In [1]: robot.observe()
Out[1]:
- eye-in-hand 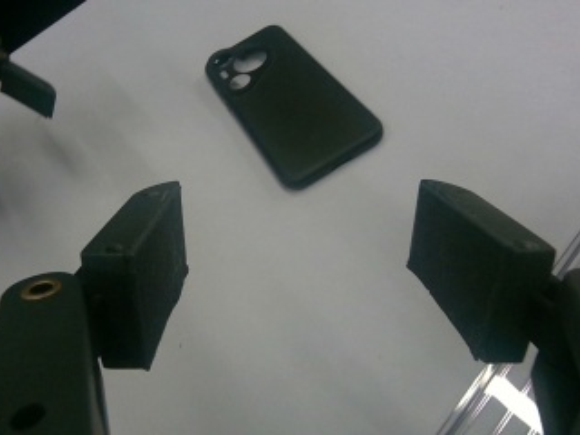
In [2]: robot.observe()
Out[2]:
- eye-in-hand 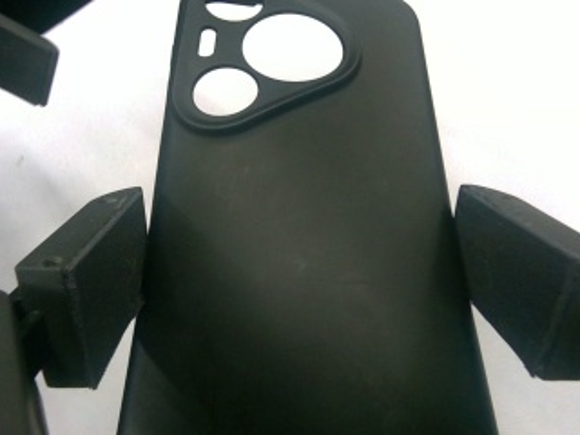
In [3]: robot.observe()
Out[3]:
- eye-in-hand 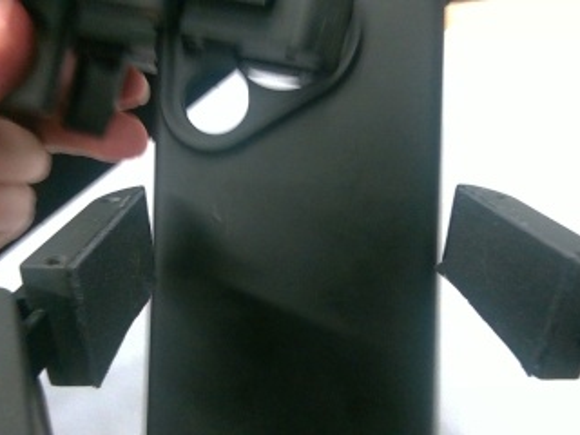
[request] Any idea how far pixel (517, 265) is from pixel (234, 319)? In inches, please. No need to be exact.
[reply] 3 inches.
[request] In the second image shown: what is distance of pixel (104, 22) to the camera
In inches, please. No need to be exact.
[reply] 15 inches.
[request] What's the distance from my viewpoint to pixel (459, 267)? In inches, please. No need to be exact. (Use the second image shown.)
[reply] 4 inches.
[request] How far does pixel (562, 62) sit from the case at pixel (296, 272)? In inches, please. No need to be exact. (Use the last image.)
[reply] 11 inches.
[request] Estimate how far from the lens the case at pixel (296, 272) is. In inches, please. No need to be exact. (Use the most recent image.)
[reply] 4 inches.
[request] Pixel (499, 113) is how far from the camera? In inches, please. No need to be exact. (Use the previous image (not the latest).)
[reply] 8 inches.
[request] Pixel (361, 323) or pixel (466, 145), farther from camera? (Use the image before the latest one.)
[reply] Pixel (466, 145).
